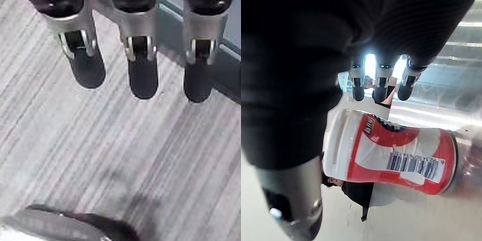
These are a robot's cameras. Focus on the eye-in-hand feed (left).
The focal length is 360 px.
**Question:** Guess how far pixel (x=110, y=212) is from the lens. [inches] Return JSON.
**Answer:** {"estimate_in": 22.6}

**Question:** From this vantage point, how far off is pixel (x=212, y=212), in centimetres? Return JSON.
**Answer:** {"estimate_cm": 57.6}

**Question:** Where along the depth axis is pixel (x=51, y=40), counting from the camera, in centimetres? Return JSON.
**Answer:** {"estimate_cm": 64.3}

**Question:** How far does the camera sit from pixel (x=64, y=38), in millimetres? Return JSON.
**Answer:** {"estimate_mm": 148}

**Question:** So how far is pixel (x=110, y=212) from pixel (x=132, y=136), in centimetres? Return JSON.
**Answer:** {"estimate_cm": 13.0}

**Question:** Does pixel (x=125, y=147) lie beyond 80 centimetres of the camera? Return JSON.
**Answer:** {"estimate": false}

